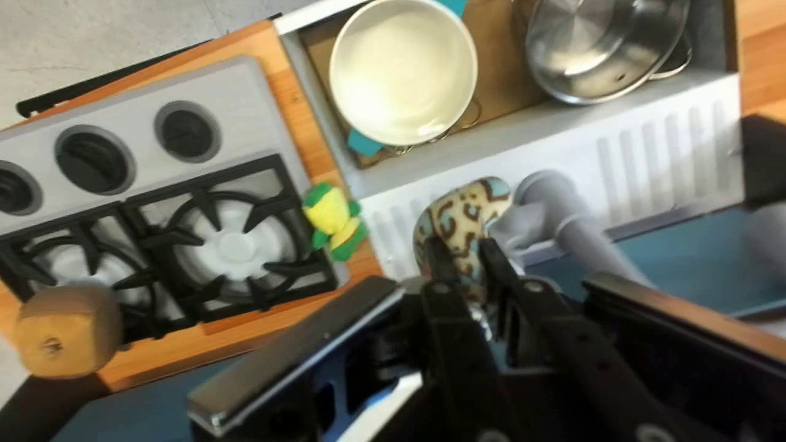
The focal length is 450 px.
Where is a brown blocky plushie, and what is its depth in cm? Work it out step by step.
Pixel: (68, 332)
Edges: (60, 285), (76, 377)
Size in the image = √((76 − 60)² + (377 − 285)²) = 93 px
Physical size ≈ 7.5 cm
Depth = focal length × physical size ÷ size in the image = 450 × 7.5 ÷ 93 = 36.3 cm
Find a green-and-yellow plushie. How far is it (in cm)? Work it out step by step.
Pixel: (334, 221)
Edges: (326, 182), (345, 262)
Size in the image = √((345 − 326)² + (262 − 182)²) = 82 px
Physical size ≈ 6.9 cm
Depth = focal length × physical size ÷ size in the image = 450 × 6.9 ÷ 82 = 37.9 cm
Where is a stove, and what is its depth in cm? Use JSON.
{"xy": [245, 93], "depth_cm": 32.9}
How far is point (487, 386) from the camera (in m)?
0.08
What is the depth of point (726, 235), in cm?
35.5
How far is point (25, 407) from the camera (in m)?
0.41
